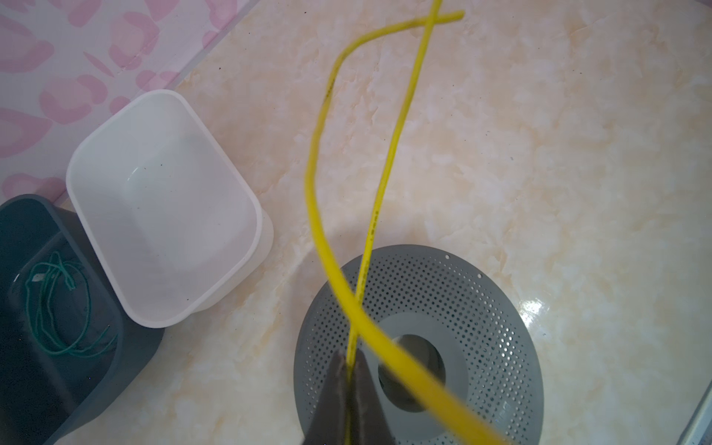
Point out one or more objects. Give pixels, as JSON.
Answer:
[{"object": "yellow wire", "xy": [315, 220]}]

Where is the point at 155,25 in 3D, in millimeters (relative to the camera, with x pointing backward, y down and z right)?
(-355, -263, -272)

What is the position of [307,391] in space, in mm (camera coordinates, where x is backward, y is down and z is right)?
(-209, 132, -33)

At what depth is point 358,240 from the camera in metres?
0.301

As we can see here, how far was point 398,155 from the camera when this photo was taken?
320 mm

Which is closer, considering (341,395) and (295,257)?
(341,395)

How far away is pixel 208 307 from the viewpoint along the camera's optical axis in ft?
0.951

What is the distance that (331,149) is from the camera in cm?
33.2

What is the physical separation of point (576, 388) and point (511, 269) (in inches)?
4.60

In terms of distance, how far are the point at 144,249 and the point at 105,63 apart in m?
0.245

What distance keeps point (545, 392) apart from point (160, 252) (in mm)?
463

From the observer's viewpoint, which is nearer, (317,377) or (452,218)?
(317,377)

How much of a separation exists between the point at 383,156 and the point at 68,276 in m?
0.430

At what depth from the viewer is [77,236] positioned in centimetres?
27.5

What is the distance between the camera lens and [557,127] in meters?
0.306

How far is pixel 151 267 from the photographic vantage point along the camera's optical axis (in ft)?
1.002

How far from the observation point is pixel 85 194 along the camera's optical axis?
292 mm
